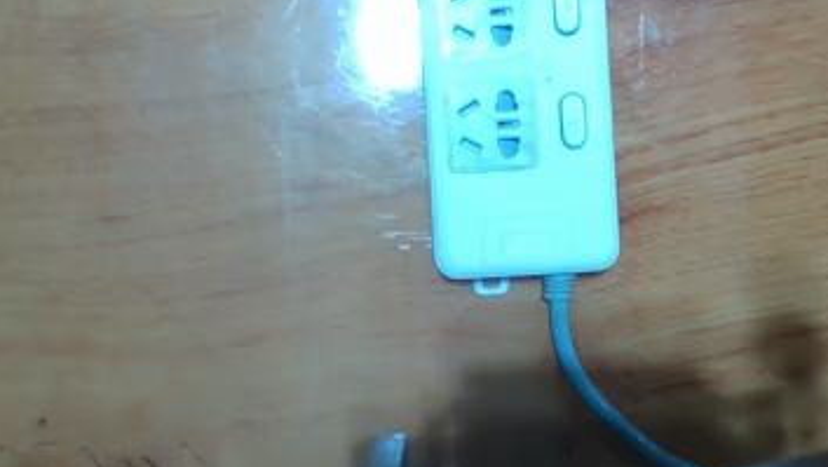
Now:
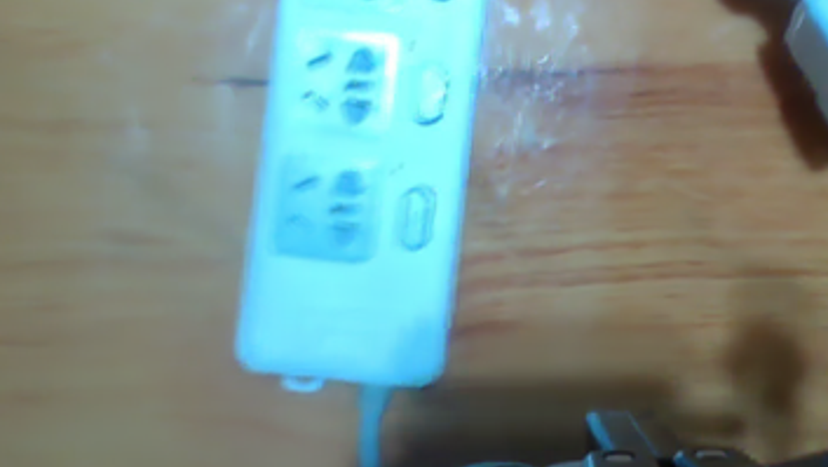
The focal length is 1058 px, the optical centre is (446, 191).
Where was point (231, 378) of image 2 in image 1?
[426, 294]
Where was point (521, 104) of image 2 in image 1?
[642, 6]
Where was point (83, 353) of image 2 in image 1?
[289, 295]
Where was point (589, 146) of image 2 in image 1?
[711, 33]
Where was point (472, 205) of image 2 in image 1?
[612, 105]
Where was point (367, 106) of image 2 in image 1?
[511, 29]
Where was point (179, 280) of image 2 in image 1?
[362, 217]
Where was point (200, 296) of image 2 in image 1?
[383, 229]
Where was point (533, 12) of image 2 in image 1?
out of view
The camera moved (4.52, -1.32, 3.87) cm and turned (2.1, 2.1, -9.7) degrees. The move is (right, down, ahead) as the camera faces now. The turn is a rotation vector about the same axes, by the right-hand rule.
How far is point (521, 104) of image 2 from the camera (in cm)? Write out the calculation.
Same point in image 1: (642, 6)
Lens distortion: small
Without the rotation = (642, 6) rotated by (-2.1, -2.1, 9.7) degrees = (626, 79)
Shift in x = 626 - 521 = 105 px
Pixels from centre = 626 - 446 = 180 px
Depth = (focal length * move right - pixels from centre * move ahead) / shift = (1058 * 4.52 - 180 * 3.87) / 105 = (4782.16 - 696.6) / 105 = 4085.56 / 105 = 38.9 cm
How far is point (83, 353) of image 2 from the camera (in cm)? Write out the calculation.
Same point in image 1: (289, 295)
Lens distortion: small
Without the rotation = (289, 295) rotated by (-2.1, -2.1, 9.7) degrees = (230, 303)
Shift in x = 230 - 83 = 147 px
Pixels from centre = 230 - 446 = -216 px
Depth = (focal length * move right - pixels from centre * move ahead) / shift = (1058 * 4.52 - (-216) * 3.87) / 147 = (4782.16 - (-835.92)) / 147 = 5618.08 / 147 = 38.2 cm
